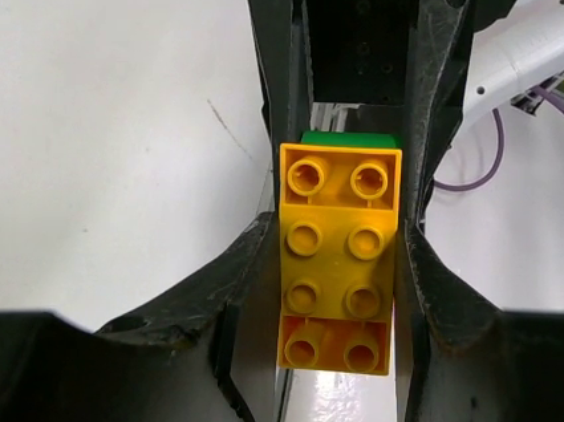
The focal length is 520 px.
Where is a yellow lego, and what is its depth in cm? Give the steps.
Position in the image: (339, 207)
Endpoints: (330, 368), (341, 147)
Size in the image = sqrt((341 - 330)^2 + (368 - 147)^2) = 221 px
Real size: about 6.0 cm
Distance from the camera = focal length * real size / size in the image = 520 * 6.0 / 221 = 14.1 cm
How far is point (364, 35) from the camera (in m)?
0.20
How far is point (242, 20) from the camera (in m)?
0.65
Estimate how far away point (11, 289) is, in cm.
38.9
